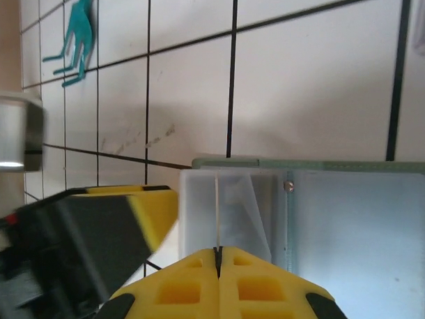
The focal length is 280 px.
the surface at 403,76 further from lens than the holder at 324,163 No
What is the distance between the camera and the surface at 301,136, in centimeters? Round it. 16 centimeters
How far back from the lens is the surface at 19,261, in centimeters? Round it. 13 centimeters
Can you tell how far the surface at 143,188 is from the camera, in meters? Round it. 0.21 meters
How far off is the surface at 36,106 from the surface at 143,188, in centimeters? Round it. 9 centimeters
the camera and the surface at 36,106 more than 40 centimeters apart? No
